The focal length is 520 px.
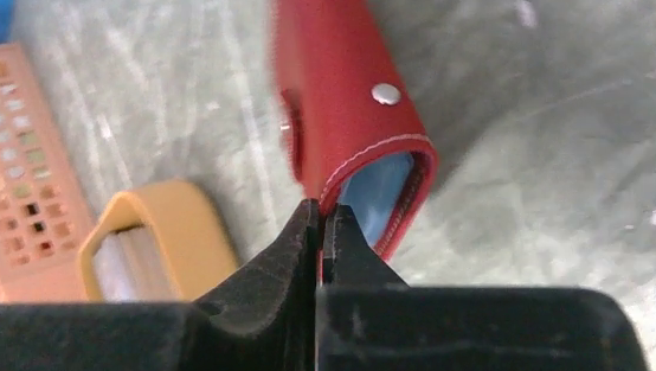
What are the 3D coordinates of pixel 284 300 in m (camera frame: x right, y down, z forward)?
(-0.007, 0.017, 0.080)

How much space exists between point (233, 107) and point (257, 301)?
0.677 ft

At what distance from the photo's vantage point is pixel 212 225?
29.8 centimetres

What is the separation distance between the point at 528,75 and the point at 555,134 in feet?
0.064

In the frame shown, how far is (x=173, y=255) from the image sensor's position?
28.1 centimetres

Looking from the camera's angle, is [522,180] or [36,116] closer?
[522,180]

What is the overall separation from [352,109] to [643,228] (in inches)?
3.41

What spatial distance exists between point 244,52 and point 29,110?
378mm

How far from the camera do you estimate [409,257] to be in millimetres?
206

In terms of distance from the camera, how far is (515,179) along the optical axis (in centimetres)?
16.2

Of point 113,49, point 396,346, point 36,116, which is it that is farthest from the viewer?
point 36,116

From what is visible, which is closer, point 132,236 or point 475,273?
point 475,273

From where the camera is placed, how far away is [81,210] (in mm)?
507

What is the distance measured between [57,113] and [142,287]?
251 millimetres

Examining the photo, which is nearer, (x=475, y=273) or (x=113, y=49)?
(x=475, y=273)

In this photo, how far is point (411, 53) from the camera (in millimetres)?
180

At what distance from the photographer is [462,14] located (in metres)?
0.160

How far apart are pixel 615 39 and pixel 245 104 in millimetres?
180

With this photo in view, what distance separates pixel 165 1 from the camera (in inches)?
11.85

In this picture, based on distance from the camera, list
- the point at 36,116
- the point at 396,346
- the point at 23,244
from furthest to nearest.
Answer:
the point at 36,116 → the point at 23,244 → the point at 396,346

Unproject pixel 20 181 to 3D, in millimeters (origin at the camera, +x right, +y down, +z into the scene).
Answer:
(-288, -4, 492)

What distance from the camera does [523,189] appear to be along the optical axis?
0.161 meters

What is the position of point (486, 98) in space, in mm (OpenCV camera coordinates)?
(51, -28, 162)
